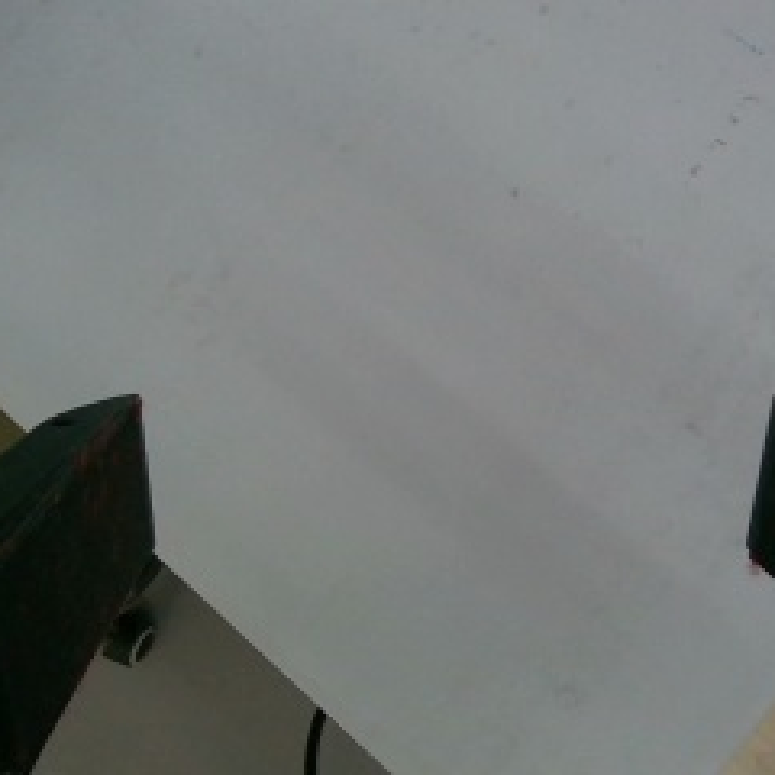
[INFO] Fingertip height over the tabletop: 96 millimetres.
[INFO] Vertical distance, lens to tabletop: 209 millimetres.
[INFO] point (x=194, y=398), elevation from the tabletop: 0 millimetres.
